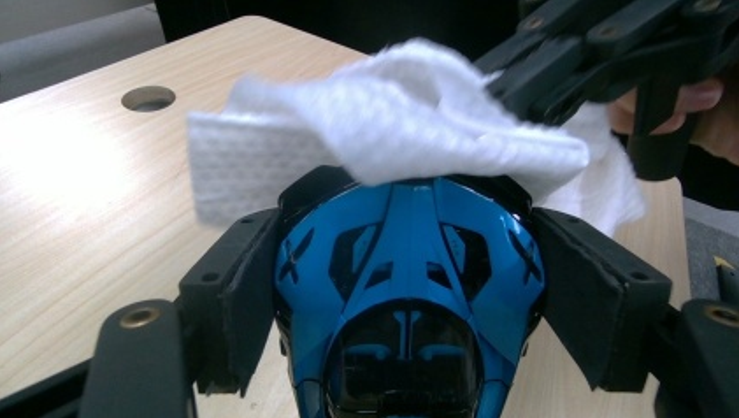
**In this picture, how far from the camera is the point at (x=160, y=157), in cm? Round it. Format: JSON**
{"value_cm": 33}

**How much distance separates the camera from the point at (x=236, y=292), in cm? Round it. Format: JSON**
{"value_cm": 7}

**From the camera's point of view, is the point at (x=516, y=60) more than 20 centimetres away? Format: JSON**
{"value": false}

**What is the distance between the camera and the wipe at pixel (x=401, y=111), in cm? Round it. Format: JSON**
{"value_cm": 9}

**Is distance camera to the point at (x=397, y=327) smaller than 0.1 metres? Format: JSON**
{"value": true}

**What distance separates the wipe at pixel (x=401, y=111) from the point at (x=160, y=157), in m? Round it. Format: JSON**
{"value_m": 0.30}

